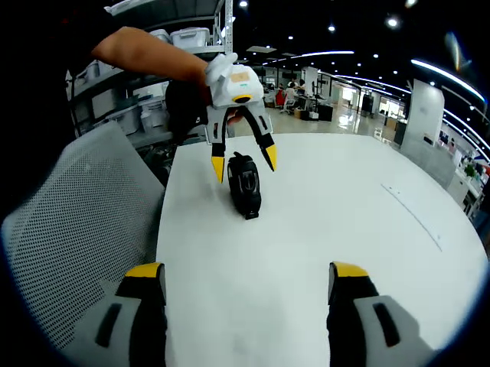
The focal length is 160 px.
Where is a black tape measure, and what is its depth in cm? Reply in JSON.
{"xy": [242, 168], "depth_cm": 26.7}
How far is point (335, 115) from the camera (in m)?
4.16
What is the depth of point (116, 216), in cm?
19.1
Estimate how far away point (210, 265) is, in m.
0.20
